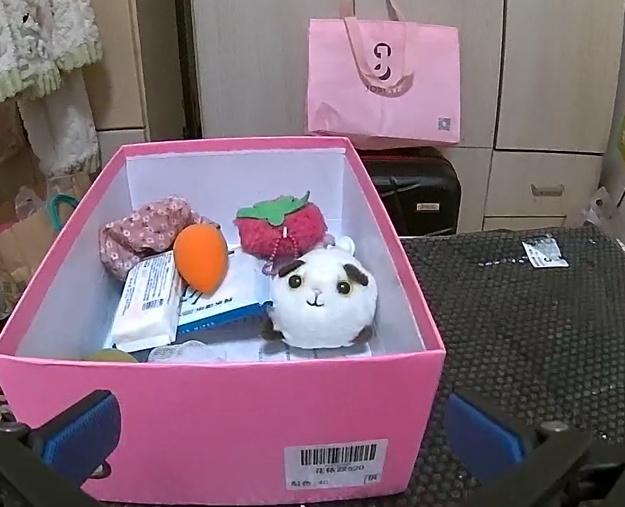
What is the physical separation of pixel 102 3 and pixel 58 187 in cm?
46.8

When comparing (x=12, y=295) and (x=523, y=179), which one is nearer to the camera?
(x=12, y=295)

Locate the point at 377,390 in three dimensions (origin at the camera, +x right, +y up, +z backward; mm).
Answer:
(28, -58, -216)

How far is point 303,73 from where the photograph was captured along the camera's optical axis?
3.643 feet

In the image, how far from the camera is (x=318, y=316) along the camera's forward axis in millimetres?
325

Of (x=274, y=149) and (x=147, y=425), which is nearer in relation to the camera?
(x=147, y=425)

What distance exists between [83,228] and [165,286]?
0.07 metres

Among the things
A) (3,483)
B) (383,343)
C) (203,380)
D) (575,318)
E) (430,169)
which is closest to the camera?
(3,483)

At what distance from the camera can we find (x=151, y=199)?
1.512 ft

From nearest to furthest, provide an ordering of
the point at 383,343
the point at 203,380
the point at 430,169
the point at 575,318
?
the point at 203,380 < the point at 383,343 < the point at 575,318 < the point at 430,169

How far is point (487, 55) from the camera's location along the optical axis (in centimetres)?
110.2

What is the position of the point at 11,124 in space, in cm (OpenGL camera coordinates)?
(-80.1, 35.6, -119.9)

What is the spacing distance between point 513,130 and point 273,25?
629 millimetres

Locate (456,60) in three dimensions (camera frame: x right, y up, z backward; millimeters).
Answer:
(302, 402, -1002)

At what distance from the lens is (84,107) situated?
1194mm

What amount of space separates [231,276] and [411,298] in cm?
15.6

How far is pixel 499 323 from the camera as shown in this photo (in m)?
0.41

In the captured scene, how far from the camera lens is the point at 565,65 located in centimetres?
111.5

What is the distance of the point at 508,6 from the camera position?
1.04 m

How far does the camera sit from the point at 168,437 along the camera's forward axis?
0.22m

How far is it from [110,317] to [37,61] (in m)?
0.84

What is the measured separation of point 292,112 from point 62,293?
93.8 cm

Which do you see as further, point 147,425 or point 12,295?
point 12,295
